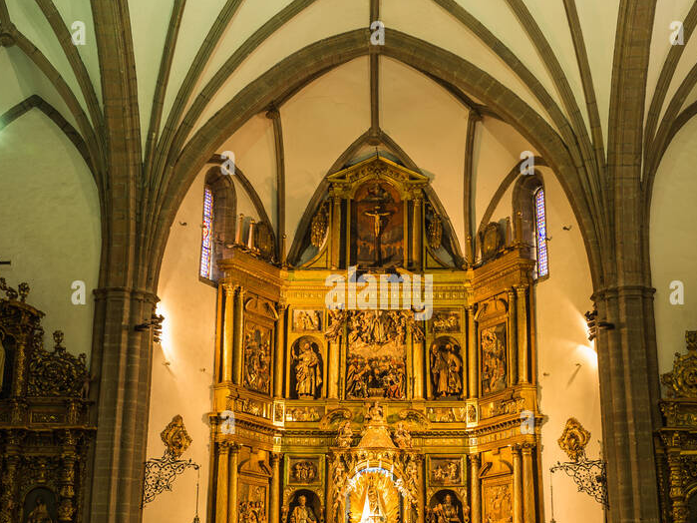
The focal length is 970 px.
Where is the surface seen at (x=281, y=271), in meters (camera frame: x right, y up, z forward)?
(-1.81, -0.30, 26.42)

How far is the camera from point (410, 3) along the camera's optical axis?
71.7ft

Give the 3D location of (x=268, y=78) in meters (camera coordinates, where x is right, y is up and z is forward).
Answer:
(-1.80, 4.12, 22.37)

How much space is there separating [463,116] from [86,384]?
1207 cm

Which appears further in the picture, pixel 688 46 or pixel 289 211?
pixel 289 211

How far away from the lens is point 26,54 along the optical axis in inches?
823

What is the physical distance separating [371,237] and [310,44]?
6.28 meters

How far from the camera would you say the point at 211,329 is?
24.2 metres

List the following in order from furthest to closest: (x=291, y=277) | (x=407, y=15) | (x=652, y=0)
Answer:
(x=291, y=277)
(x=407, y=15)
(x=652, y=0)

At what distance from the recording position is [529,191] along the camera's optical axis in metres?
25.8

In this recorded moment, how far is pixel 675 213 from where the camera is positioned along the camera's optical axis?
20.5 m

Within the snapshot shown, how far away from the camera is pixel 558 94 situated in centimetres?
2033

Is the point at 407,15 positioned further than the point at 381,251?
No

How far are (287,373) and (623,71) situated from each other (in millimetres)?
11752

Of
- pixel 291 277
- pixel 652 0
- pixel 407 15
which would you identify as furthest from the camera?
pixel 291 277

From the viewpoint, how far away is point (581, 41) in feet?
64.2

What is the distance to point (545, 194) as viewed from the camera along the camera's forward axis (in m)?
24.9

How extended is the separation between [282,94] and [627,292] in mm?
10120

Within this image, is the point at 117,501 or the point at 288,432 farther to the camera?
the point at 288,432

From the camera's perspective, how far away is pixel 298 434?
2505 centimetres

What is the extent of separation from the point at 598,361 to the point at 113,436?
394 inches

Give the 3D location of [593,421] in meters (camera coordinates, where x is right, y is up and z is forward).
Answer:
(5.56, -3.62, 21.52)

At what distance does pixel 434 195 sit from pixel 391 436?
7205 millimetres
